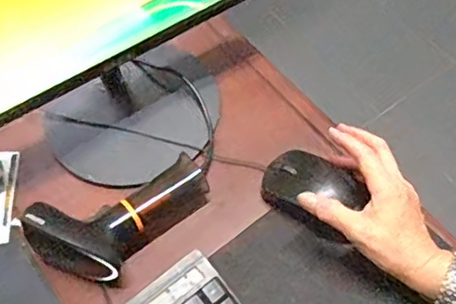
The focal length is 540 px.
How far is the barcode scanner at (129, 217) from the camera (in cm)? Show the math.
Opposite edges: (31, 247), (209, 188)
Real size ≈ 17.0 cm
Apparent size = √((209 - 31)² + (247 - 188)²) = 188 px
Depth = focal length · real size / apparent size = 540 · 17.0 / 188 = 48.8 cm
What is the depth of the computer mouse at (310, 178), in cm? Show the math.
Opposite edges: (261, 180), (369, 195)
Real size ≈ 10.2 cm
Apparent size = √((369 - 261)² + (195 - 180)²) = 109 px
Depth = focal length · real size / apparent size = 540 · 10.2 / 109 = 50.5 cm
